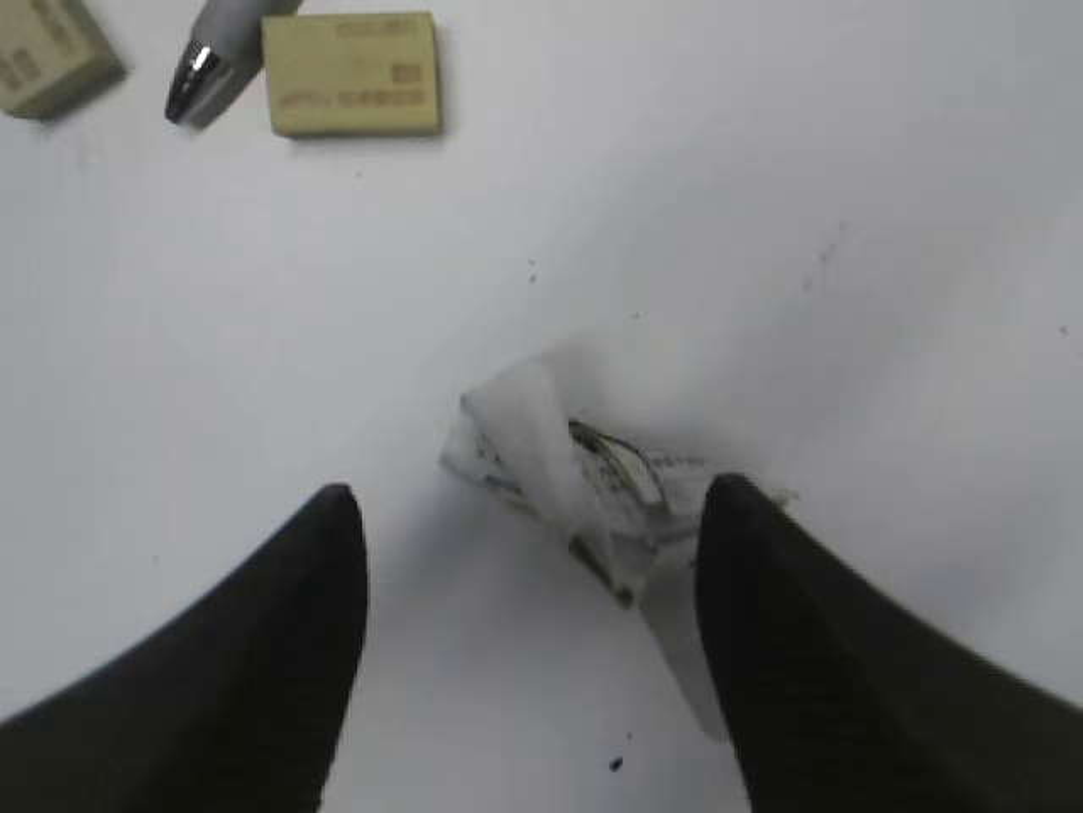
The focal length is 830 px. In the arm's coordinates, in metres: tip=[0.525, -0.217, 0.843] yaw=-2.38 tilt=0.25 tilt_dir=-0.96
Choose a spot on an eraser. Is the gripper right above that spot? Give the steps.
Eraser: at (352, 73)
Going straight down, the gripper lands at: (526, 484)
Offset right in the picture ~ -0.031 m
Offset up in the picture ~ 0.074 m
Picture right, in the arm's axes = (cos(yaw), sin(yaw)) = (cos(-2.38), sin(-2.38)) = (-0.724, -0.690)
Picture up, in the arm's axes = (-sin(yaw), cos(yaw)) = (0.690, -0.724)
Move = offset right * picture right + offset up * picture up = -0.031 * (-0.724, -0.690) + 0.074 * (0.690, -0.724) = (0.074, -0.032) m
New position = tip + move = (0.525, -0.217) + (0.074, -0.032) = (0.599, -0.249) m
Length of the move = sqrt(0.074**2 + (-0.032)**2) = 0.081 m
Lined up (within 0.02 m)? 0.081 >= 0.02, so no
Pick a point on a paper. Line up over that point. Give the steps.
Paper: at (584, 475)
Going straight down, the gripper lands at: (526, 484)
Offset right in the picture ~ 0.011 m
Offset up in the picture ~ 0.002 m
Picture right, in the arm's axes = (cos(yaw), sin(yaw)) = (cos(-2.38), sin(-2.38)) = (-0.724, -0.690)
Picture up, in the arm's axes = (-sin(yaw), cos(yaw)) = (0.690, -0.724)
Move = offset right * picture right + offset up * picture up = 0.011 * (-0.724, -0.690) + 0.002 * (0.690, -0.724) = (-0.007, -0.009) m
New position = tip + move = (0.525, -0.217) + (-0.007, -0.009) = (0.518, -0.226) m
Length of the move = sqrt((-0.007)**2 + (-0.009)**2) = 0.011 m
Lined up before the move (within 0.02 m)? 0.011 < 0.02, so yes
